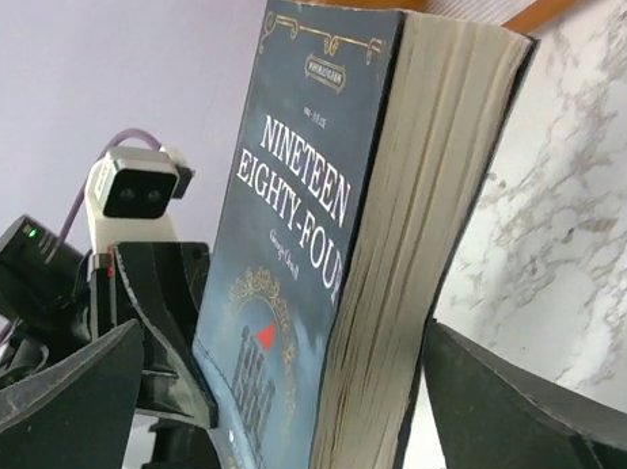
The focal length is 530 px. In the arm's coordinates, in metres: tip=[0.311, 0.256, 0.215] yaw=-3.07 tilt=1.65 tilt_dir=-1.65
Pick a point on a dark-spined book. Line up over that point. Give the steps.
Dark-spined book: at (375, 114)
Where the gripper would land: (297, 340)
Offset right in the image ≈ 0.065 m
Offset up in the image ≈ 0.006 m
Image right, in the arm's axes = (cos(yaw), sin(yaw)) = (cos(-3.07), sin(-3.07)) = (-0.997, -0.072)
Image up, in the arm's axes = (-sin(yaw), cos(yaw)) = (0.072, -0.997)
Move = offset right × image right + offset up × image up = 0.065 × (-0.997, -0.072) + 0.006 × (0.072, -0.997) = (-0.064, -0.011) m
Target = tip + move = (0.311, 0.256) + (-0.064, -0.011) = (0.247, 0.245) m
Length of the move = √((-0.064)² + (-0.011)²) = 0.065 m
Already lined up (within 0.02 m)? 0.065 ≥ 0.02, so no
